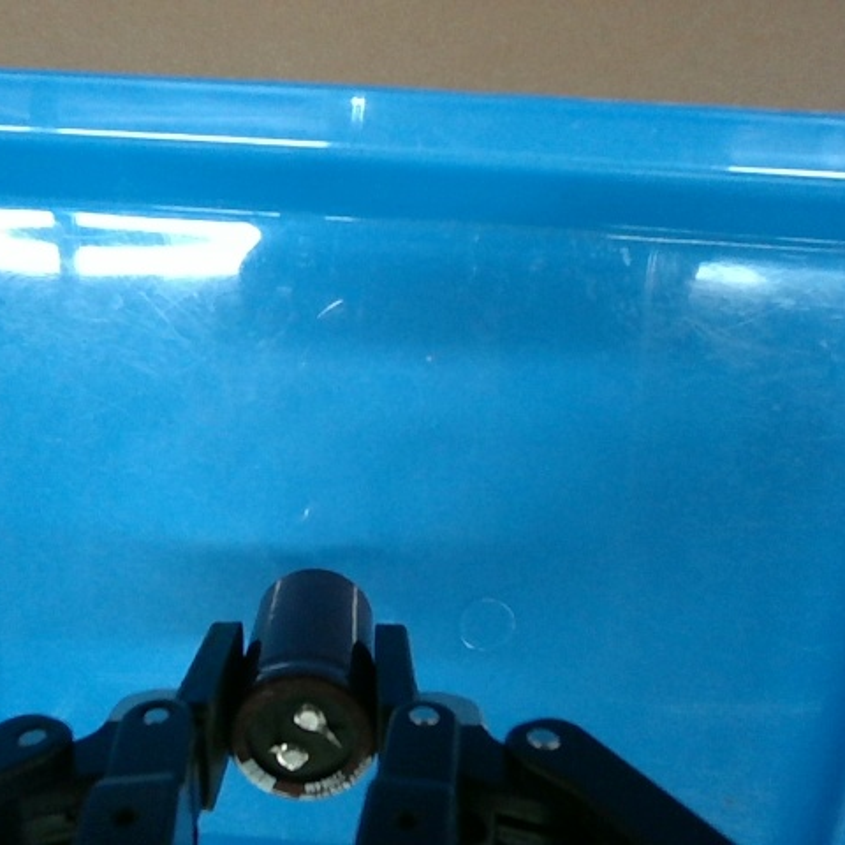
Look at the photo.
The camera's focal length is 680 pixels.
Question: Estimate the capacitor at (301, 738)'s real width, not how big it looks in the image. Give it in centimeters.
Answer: It's about 2.6 centimeters across.

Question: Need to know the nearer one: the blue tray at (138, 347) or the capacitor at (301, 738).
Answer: The capacitor, by the look of it.

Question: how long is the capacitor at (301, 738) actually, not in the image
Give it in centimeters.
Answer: Maybe 5.1 centimeters.

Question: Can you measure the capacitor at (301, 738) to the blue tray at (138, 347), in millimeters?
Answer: Somewhere around 104 millimeters.

